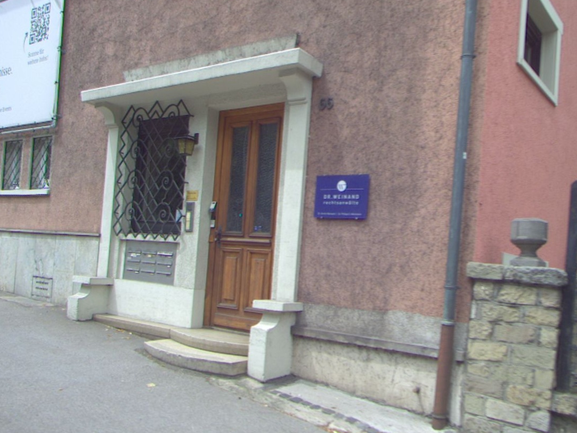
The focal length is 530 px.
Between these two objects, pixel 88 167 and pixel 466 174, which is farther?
pixel 88 167

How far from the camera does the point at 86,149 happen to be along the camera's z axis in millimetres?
7853

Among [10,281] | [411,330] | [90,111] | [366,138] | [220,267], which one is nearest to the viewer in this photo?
[411,330]

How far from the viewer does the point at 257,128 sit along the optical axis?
6097mm

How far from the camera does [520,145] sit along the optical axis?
16.2 ft

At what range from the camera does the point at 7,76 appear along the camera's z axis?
366 inches

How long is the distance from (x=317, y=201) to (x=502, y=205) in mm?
1776

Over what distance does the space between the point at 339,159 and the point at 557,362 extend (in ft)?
8.65

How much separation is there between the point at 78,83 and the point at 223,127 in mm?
2911

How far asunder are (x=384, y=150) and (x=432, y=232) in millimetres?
879

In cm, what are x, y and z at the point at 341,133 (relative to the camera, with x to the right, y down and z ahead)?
(53, -78, 518)

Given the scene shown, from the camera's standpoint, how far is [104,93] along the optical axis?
6.93 metres

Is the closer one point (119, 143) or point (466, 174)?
point (466, 174)

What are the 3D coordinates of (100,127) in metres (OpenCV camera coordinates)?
(-2.53, -1.16, 7.68)

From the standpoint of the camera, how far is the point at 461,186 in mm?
4200

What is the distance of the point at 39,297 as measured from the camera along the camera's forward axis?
815 centimetres

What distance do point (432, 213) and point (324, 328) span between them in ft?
4.96

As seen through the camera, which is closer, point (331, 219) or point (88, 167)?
point (331, 219)

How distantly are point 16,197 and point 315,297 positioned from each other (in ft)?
19.3

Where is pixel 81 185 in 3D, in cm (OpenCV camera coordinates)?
(-288, -40, 787)

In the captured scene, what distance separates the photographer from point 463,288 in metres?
4.23

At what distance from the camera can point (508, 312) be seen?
3.94m

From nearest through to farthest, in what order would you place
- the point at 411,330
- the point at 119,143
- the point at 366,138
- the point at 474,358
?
1. the point at 474,358
2. the point at 411,330
3. the point at 366,138
4. the point at 119,143
